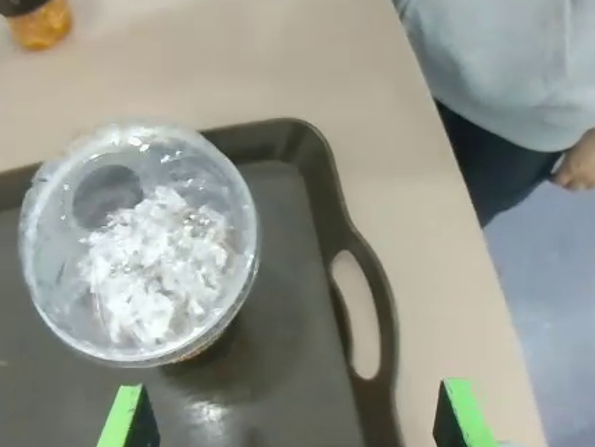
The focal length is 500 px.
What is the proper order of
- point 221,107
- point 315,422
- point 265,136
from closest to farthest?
point 315,422 < point 265,136 < point 221,107

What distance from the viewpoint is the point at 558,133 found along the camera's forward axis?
48.6cm

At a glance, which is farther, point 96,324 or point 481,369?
point 481,369

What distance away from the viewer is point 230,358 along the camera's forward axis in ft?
1.030

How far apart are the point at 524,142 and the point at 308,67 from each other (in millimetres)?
271

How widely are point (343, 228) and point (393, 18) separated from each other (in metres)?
0.233

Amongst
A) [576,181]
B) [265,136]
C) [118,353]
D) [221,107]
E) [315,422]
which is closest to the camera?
[118,353]

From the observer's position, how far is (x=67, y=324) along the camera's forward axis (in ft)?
0.541

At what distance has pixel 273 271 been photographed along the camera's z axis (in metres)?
0.338

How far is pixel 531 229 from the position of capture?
1363 mm

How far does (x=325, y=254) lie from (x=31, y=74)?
31.5 cm

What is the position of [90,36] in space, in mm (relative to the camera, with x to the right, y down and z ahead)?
(-196, -173, 421)

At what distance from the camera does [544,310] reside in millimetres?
1266

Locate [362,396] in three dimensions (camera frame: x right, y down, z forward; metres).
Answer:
(0.040, 0.109, 0.302)

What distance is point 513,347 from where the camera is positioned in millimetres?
323

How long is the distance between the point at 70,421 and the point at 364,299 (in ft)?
0.708

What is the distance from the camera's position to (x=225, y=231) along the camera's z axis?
17.9cm

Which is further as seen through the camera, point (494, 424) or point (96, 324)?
point (494, 424)

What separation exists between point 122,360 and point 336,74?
1.029 ft

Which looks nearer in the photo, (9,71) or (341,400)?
(341,400)

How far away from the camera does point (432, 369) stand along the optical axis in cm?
31.6

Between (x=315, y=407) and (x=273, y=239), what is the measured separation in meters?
0.117

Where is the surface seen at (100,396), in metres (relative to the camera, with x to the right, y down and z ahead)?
(-0.132, 0.111, 0.300)
